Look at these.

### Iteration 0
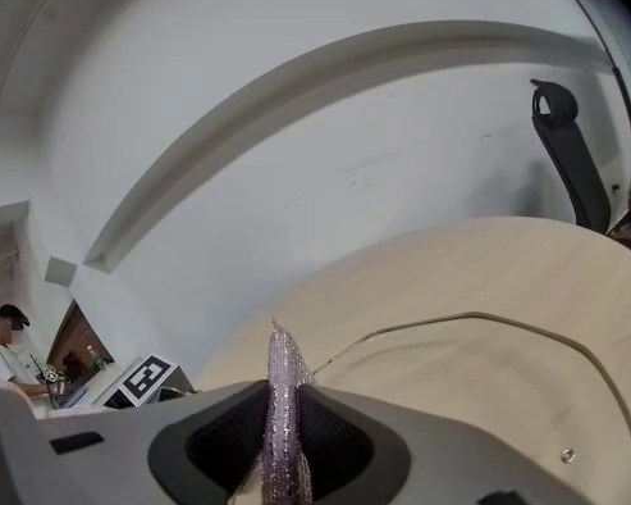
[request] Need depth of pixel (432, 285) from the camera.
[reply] The camera is separated from pixel (432, 285) by 371 millimeters.
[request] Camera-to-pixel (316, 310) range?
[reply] Pixel (316, 310) has a depth from the camera of 486 millimeters.

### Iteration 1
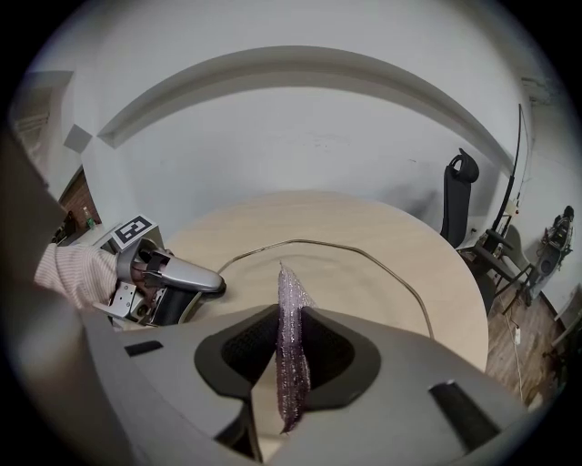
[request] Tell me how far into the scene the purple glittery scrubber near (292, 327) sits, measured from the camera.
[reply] The camera sees the purple glittery scrubber near (292, 327) at a depth of 98 millimeters.
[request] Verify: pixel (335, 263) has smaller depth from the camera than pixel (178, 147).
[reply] Yes
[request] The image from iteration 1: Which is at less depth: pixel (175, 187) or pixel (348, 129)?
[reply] From the camera's viewpoint, the closer of pixel (175, 187) and pixel (348, 129) is pixel (348, 129).
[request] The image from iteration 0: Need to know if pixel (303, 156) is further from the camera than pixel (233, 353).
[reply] Yes
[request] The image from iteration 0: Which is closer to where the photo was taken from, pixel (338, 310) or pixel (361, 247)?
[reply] Pixel (338, 310) and pixel (361, 247) differ in depth, and the closer of them is pixel (338, 310).
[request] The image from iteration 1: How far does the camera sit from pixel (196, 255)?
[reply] The range from the camera to pixel (196, 255) is 333 millimeters.
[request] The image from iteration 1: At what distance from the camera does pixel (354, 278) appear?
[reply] From the lens, pixel (354, 278) is about 257 millimeters away.
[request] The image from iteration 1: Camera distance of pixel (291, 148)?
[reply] From the lens, pixel (291, 148) is about 694 millimeters away.
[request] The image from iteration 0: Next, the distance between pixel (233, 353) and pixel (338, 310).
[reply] In the real scene, pixel (233, 353) and pixel (338, 310) are separated by 308 millimeters, point to point.
